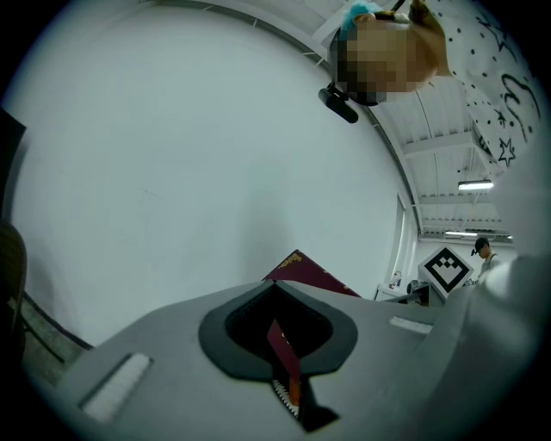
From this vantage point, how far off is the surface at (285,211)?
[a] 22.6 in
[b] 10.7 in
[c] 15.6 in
a
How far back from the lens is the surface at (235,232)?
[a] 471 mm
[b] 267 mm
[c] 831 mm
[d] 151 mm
a
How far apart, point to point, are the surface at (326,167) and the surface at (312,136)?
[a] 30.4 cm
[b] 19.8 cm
b
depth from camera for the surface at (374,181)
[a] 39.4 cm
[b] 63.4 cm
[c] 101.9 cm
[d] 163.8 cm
c
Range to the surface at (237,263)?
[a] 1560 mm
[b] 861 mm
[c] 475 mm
c
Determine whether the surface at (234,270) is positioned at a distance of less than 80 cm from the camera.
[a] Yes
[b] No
a
